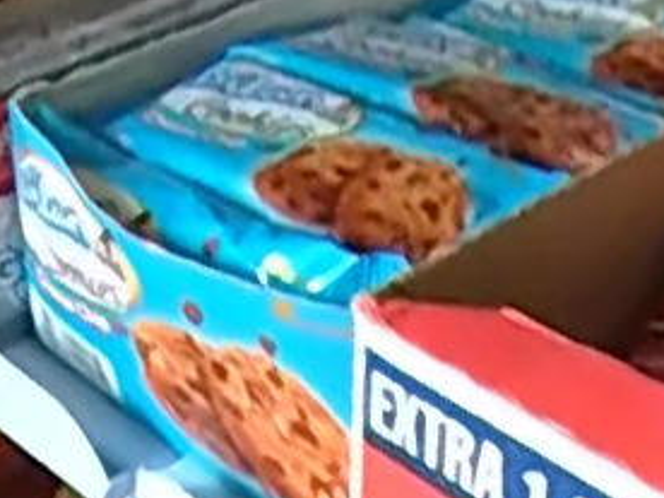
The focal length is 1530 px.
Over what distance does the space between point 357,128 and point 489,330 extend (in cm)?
9.9

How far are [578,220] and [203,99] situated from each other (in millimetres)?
107

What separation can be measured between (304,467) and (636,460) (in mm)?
101

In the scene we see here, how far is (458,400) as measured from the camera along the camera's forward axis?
0.858 feet

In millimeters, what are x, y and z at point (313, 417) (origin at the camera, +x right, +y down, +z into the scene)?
(-4, 35, 320)

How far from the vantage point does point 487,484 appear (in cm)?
26.9

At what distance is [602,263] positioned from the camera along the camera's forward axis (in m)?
0.33

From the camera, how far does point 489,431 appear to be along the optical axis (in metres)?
0.26

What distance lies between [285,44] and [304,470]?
0.13 meters

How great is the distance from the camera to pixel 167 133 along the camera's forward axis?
0.37 m

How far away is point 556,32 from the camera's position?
443mm

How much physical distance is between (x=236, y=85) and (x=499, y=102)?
6.5 centimetres

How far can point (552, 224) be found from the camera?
12.46 inches

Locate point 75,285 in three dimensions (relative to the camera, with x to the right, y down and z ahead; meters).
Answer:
(-0.062, 0.009, 0.369)

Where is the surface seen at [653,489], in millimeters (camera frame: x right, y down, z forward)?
(49, 37, 239)

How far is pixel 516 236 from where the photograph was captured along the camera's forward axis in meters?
0.31

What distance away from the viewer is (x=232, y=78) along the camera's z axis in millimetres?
392

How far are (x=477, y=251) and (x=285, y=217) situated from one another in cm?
4.9
